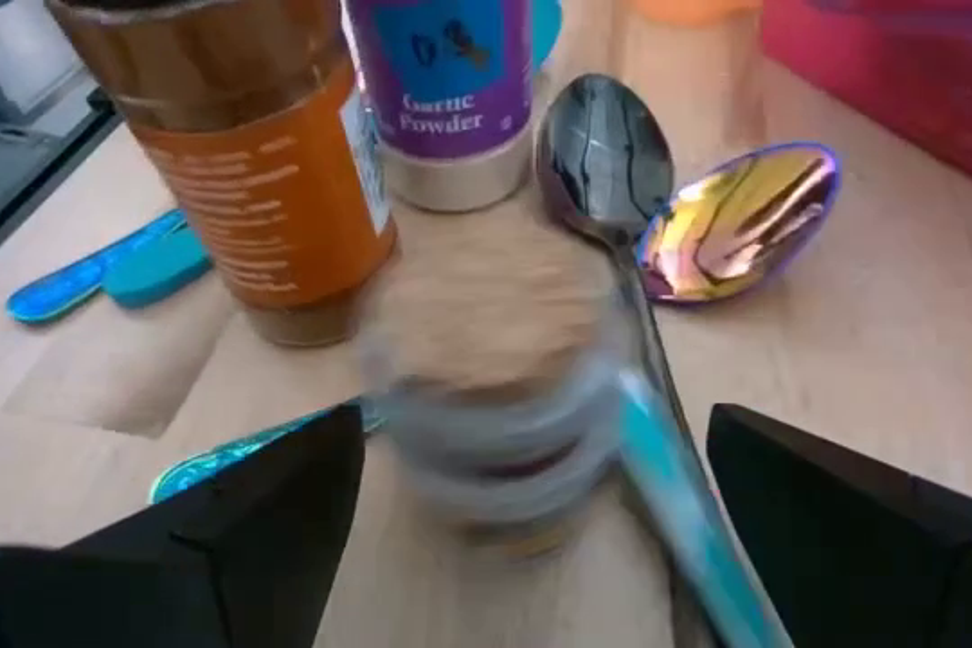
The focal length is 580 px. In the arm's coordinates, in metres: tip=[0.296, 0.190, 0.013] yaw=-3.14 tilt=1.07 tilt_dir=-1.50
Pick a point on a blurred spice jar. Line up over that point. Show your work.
Blurred spice jar: pixel (494, 414)
Going straight down, the gripper lands at: (534, 424)
Gap right in the image ≈ -0.006 m
Gap up in the image ≈ -0.007 m
Image right, in the arm's axes = (cos(yaw), sin(yaw)) = (cos(-3.14), sin(-3.14)) = (-1.000, -0.002)
Image up, in the arm's axes = (-sin(yaw), cos(yaw)) = (0.002, -1.000)
Move = gap right × image right + gap up × image up = -0.006 × (-1.000, -0.002) + (-0.007) × (0.002, -1.000) = (0.006, 0.007) m
New position = tip + move = (0.296, 0.190) + (0.006, 0.007) = (0.302, 0.197) m
Length of the move = √(0.006² + 0.007²) = 0.009 m
Lined up before the move (within 0.02 m)? 0.009 < 0.02, so yes
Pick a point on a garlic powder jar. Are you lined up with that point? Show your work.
Garlic powder jar: pixel (440, 90)
Going straight down, the gripper lands at: (534, 424)
Gap right in the image ≈ -0.017 m
Gap up in the image ≈ 0.079 m
Image right, in the arm's axes = (cos(yaw), sin(yaw)) = (cos(-3.14), sin(-3.14)) = (-1.000, -0.002)
Image up, in the arm's axes = (-sin(yaw), cos(yaw)) = (0.002, -1.000)
Move = gap right × image right + gap up × image up = -0.017 × (-1.000, -0.002) + 0.079 × (0.002, -1.000) = (0.017, -0.079) m
New position = tip + move = (0.296, 0.190) + (0.017, -0.079) = (0.313, 0.111) m
Length of the move = √(0.017² + (-0.079)²) = 0.081 m
Lined up (within 0.02 m)? 0.081 ≥ 0.02, so no
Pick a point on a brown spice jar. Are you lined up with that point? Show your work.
Brown spice jar: pixel (242, 164)
Going straight down, the gripper lands at: (534, 424)
Gap right in the image ≈ -0.048 m
Gap up in the image ≈ 0.032 m
Image right, in the arm's axes = (cos(yaw), sin(yaw)) = (cos(-3.14), sin(-3.14)) = (-1.000, -0.002)
Image up, in the arm's axes = (-sin(yaw), cos(yaw)) = (0.002, -1.000)
Move = gap right × image right + gap up × image up = -0.048 × (-1.000, -0.002) + 0.032 × (0.002, -1.000) = (0.048, -0.032) m
New position = tip + move = (0.296, 0.190) + (0.048, -0.032) = (0.344, 0.158) m
Length of the move = √(0.048² + (-0.032)²) = 0.058 m
Lined up (within 0.02 m)? 0.058 ≥ 0.02, so no
